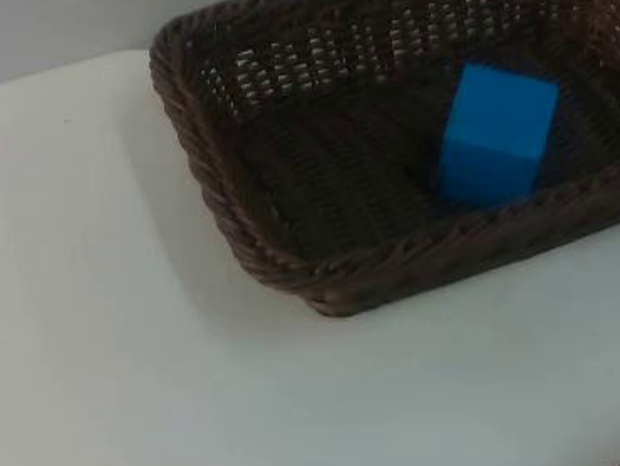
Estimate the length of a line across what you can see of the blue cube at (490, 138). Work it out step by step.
Physical size ≈ 4.9 cm
Edges: (446, 128), (544, 151)
Apparent size = √((544 − 446)² + (151 − 128)²) = 101 px
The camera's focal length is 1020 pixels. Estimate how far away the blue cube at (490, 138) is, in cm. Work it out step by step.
Depth = focal length × physical size ÷ apparent size = 1020 × 4.9 ÷ 101 = 49.5 cm
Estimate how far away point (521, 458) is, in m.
0.486
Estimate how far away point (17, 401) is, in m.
0.493
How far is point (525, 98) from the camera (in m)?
0.517
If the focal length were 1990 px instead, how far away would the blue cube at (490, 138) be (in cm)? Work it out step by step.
Depth = focal length × physical size ÷ apparent size = 1990 × 4.9 ÷ 101 = 96.5 cm
